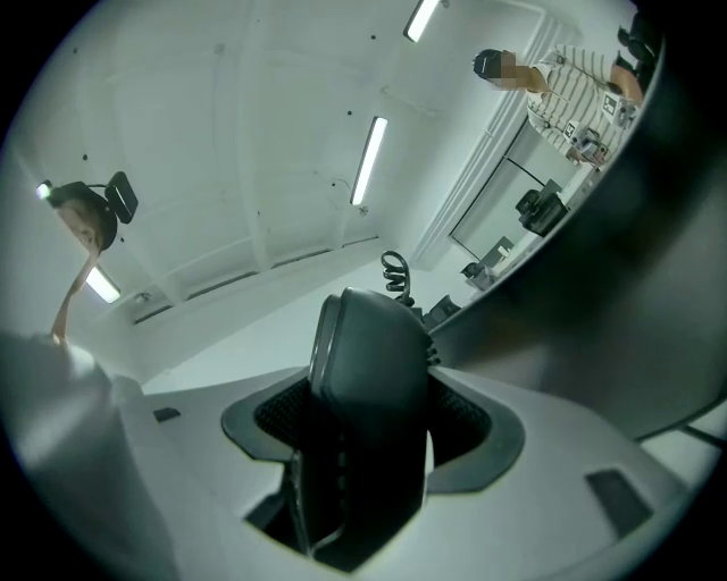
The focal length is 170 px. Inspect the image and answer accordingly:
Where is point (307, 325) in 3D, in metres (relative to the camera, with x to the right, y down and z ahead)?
(-0.835, 0.529, 2.287)

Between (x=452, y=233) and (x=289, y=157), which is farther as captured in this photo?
(x=452, y=233)

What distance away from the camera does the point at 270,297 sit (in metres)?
2.422

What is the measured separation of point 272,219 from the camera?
2281 millimetres

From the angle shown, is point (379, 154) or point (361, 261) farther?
point (361, 261)

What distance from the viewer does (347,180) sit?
2639 mm

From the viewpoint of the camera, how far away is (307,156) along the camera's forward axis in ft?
6.228

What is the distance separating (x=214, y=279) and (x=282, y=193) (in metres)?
1.736

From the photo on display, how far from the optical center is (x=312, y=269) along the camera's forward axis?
3010 millimetres

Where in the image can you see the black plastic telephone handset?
(370,385)

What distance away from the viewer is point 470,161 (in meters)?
1.952

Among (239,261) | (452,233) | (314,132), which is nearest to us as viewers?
(314,132)

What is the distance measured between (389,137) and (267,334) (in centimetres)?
354.2

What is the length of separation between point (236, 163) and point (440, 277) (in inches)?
158.16

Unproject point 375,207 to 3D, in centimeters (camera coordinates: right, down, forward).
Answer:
(17.7, -175.1, 354.9)

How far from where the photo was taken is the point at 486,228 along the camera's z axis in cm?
276.3

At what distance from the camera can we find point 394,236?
400.6cm

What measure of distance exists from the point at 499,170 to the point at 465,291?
239.9cm
